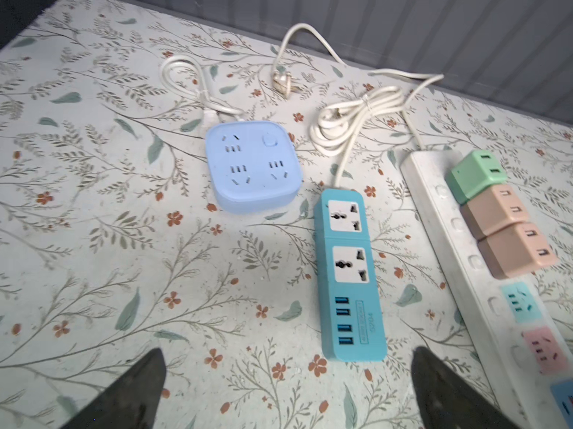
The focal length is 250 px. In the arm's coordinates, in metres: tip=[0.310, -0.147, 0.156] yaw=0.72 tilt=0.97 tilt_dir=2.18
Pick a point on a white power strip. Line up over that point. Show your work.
White power strip: pixel (543, 394)
Where the gripper would land: (259, 364)
Offset right in the image ≈ 0.247 m
Offset up in the image ≈ -0.024 m
Image right, in the arm's axes = (cos(yaw), sin(yaw)) = (cos(0.72), sin(0.72)) = (0.752, 0.659)
Image up, in the arm's axes = (-sin(yaw), cos(yaw)) = (-0.659, 0.752)
Move = offset right × image right + offset up × image up = 0.247 × (0.752, 0.659) + (-0.024) × (-0.659, 0.752) = (0.202, 0.145) m
New position = tip + move = (0.310, -0.147) + (0.202, 0.145) = (0.512, -0.002) m
Distance to move = √(0.202² + 0.145²) = 0.249 m
Already lined up (within 0.02 m)? 0.249 ≥ 0.02, so no
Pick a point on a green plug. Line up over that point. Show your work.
Green plug: pixel (480, 172)
Where the gripper would land: (259, 364)
Offset right in the image ≈ 0.219 m
Offset up in the image ≈ 0.165 m
Image right, in the arm's axes = (cos(yaw), sin(yaw)) = (cos(0.72), sin(0.72)) = (0.752, 0.659)
Image up, in the arm's axes = (-sin(yaw), cos(yaw)) = (-0.659, 0.752)
Move = offset right × image right + offset up × image up = 0.219 × (0.752, 0.659) + 0.165 × (-0.659, 0.752) = (0.056, 0.268) m
New position = tip + move = (0.310, -0.147) + (0.056, 0.268) = (0.366, 0.121) m
Distance to move = √(0.056² + 0.268²) = 0.274 m
Already lined up (within 0.02 m)? 0.274 ≥ 0.02, so no
